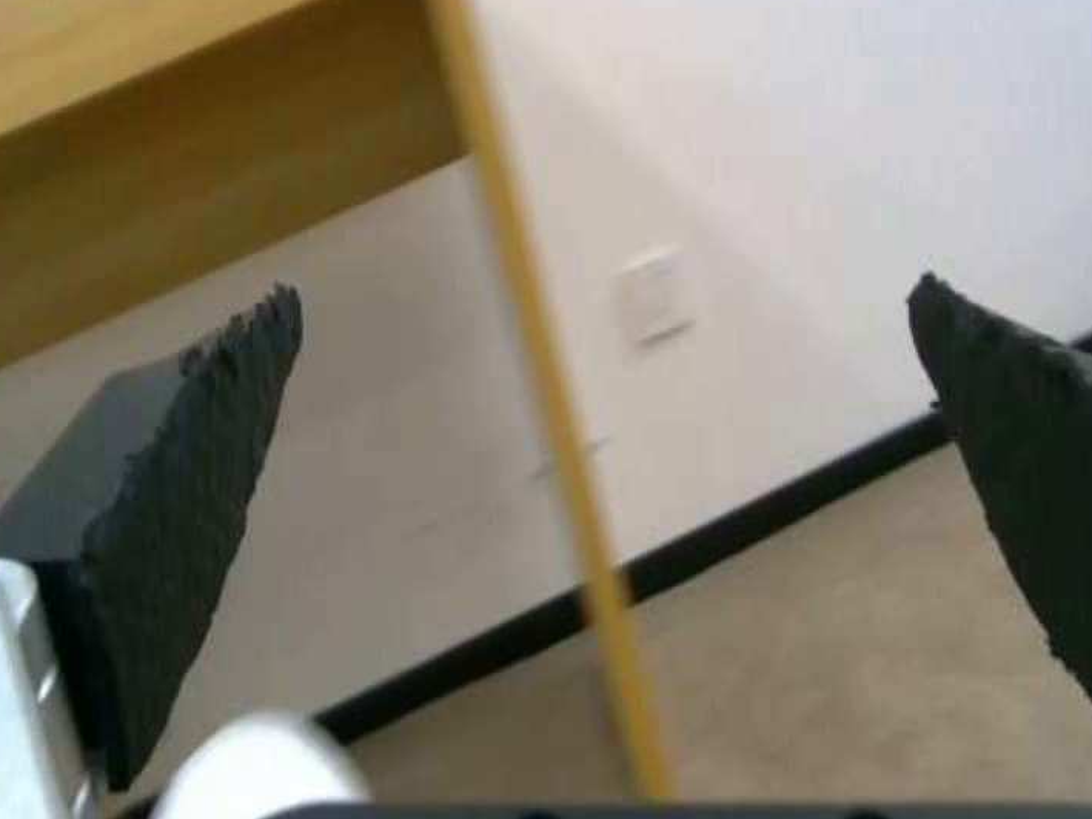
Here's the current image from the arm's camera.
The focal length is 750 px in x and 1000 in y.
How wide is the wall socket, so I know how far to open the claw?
4.3 inches
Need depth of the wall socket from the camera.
44.6 inches
